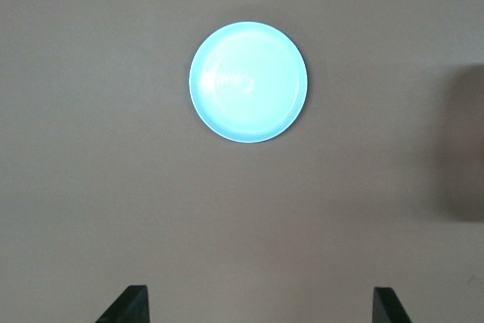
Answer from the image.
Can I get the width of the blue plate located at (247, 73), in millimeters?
184 millimeters.

